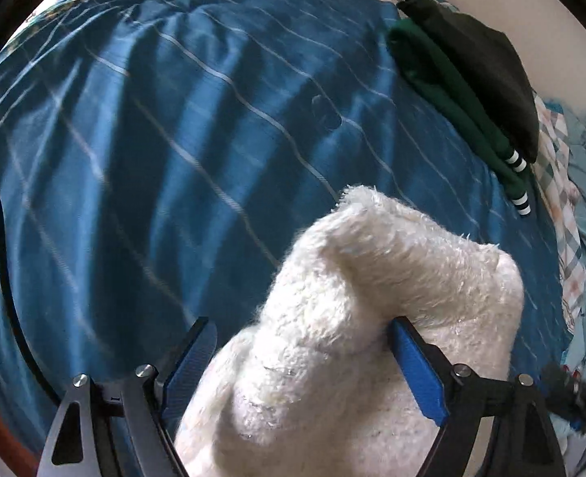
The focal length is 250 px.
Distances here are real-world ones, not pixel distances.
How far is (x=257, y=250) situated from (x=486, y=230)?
260 mm

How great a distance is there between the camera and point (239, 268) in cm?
14.7

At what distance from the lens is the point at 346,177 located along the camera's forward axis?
185 mm

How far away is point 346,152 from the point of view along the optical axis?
0.19 metres

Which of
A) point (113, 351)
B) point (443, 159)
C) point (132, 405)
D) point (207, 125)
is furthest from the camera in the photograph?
point (443, 159)

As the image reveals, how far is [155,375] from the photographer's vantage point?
67mm

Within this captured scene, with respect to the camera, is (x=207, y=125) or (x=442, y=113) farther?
(x=442, y=113)

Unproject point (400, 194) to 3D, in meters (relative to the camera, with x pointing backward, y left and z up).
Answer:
(-0.202, -0.092, 0.039)

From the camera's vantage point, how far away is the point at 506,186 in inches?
10.12

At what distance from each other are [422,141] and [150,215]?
10.11 inches

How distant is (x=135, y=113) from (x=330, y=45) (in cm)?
21.7

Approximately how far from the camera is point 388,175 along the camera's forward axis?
20.1cm

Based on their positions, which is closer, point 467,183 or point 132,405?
point 132,405

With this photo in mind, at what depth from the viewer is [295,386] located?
0.282 ft

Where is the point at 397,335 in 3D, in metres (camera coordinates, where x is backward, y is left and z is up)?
(-0.105, -0.049, -0.045)

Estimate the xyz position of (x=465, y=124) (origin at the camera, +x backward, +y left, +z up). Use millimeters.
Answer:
(-248, -225, 153)

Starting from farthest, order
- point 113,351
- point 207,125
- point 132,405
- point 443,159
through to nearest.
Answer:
1. point 443,159
2. point 207,125
3. point 113,351
4. point 132,405

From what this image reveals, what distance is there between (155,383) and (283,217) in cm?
12.2

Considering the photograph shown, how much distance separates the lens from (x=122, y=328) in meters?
0.12

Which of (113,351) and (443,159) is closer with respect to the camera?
(113,351)

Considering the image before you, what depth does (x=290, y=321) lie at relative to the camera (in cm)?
9.3

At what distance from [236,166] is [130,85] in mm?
122

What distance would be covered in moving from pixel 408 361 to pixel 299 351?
0.155ft
